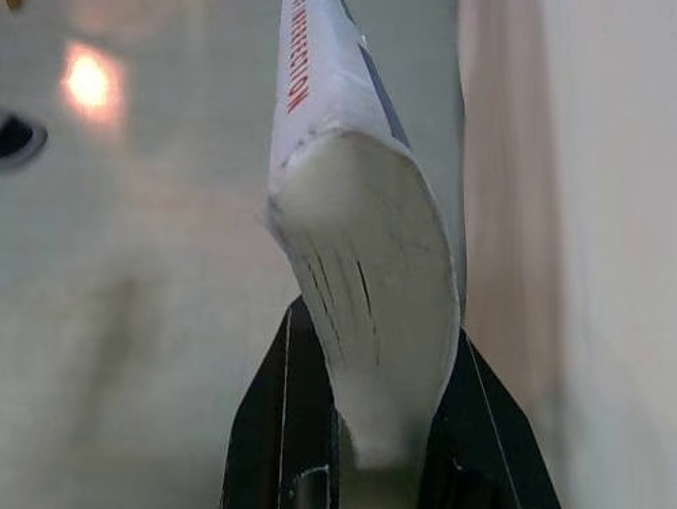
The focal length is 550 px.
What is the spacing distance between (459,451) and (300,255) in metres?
0.029

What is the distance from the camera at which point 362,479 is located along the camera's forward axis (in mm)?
74

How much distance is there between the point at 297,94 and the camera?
0.244ft

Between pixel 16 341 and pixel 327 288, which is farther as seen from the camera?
pixel 16 341

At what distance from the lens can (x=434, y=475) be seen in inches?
2.74

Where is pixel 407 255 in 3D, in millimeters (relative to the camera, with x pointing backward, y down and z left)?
(-62, 0, -8)

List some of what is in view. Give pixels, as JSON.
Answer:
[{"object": "white paperback book", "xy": [353, 208]}]

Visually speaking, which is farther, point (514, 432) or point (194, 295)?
point (194, 295)

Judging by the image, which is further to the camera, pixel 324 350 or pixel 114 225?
pixel 114 225

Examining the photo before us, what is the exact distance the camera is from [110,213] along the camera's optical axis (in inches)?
34.32

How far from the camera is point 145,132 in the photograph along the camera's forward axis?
91.5 centimetres

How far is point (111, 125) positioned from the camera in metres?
0.931

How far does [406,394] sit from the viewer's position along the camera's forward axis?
7.0cm

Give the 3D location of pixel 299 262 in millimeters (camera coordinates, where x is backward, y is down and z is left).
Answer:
(-63, 1, 5)

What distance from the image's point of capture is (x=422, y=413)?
2.79 inches

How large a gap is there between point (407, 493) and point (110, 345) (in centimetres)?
80.8

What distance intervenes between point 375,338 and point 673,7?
281 mm
